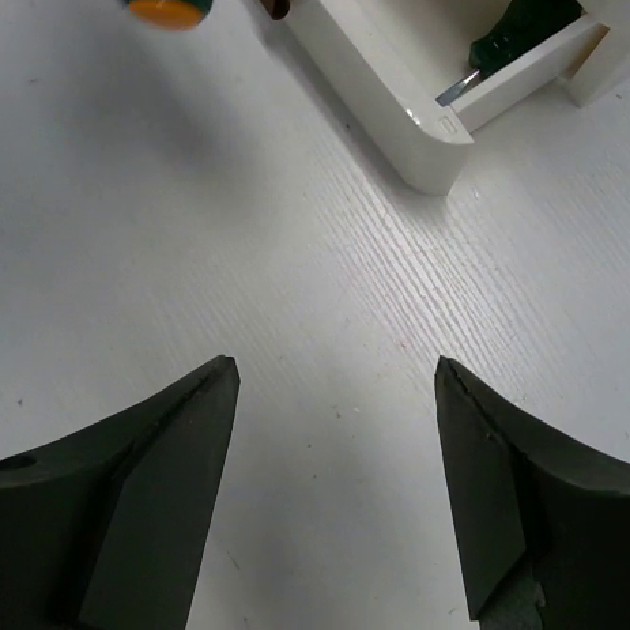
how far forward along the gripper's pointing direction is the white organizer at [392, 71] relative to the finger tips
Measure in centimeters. 14.5
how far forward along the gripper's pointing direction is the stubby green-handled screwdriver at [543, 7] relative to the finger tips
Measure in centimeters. 21.2
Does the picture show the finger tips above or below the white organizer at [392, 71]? below
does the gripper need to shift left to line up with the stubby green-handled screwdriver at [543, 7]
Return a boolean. false
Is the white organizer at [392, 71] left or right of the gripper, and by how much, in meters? 0.020 to the right
